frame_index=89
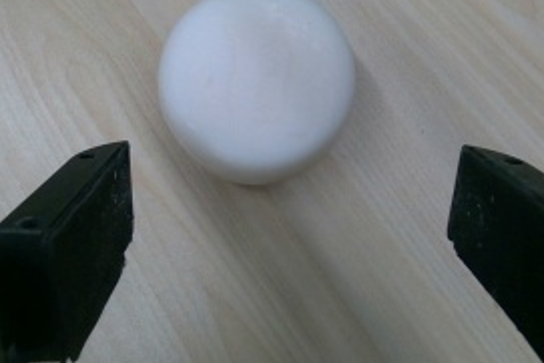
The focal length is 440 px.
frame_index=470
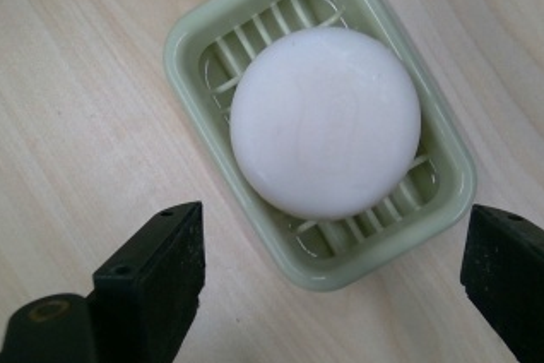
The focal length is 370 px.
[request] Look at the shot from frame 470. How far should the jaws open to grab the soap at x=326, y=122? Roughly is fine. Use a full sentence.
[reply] The span of the soap at x=326, y=122 from edge to edge is 0.06 metres.
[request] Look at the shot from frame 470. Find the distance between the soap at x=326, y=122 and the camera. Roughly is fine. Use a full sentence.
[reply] The camera depth at the soap at x=326, y=122 is 0.12 metres.
